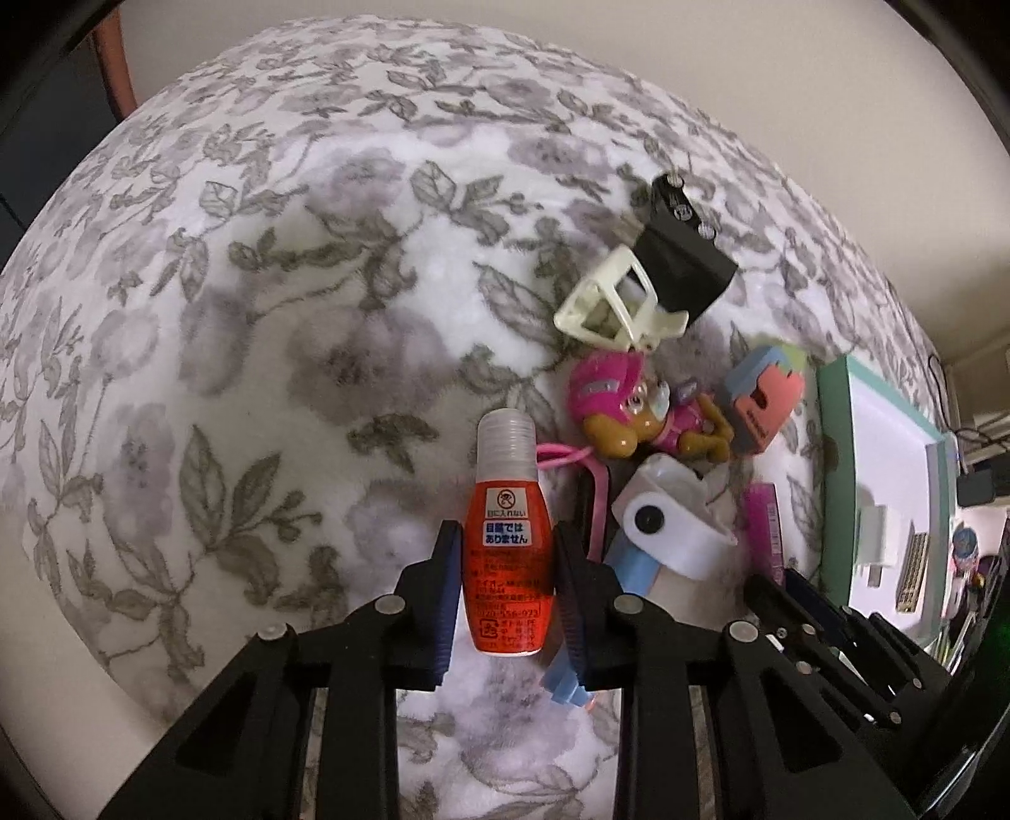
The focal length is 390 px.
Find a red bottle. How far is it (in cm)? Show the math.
Pixel: (506, 530)
Edge pixels: (464, 533), (551, 531)
Span in the image = sqrt((551 - 464)**2 + (533 - 531)**2) = 87 px
Real span ~ 2.5 cm
Depth = focal length * real span / span in the image = 390 * 2.5 / 87 = 11.2 cm
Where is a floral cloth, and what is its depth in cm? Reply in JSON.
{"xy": [264, 320], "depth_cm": 14.9}
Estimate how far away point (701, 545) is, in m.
0.111
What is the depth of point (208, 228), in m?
0.154
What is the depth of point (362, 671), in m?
0.056
